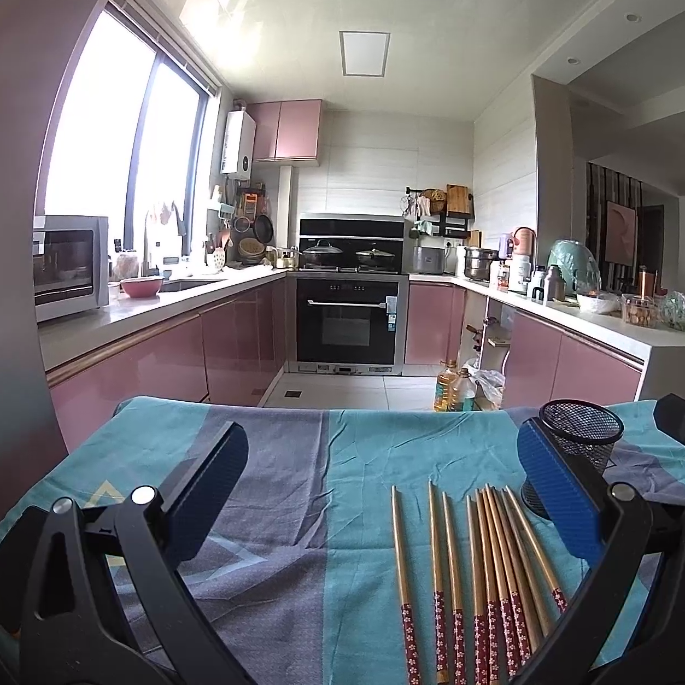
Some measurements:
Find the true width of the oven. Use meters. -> 0.81
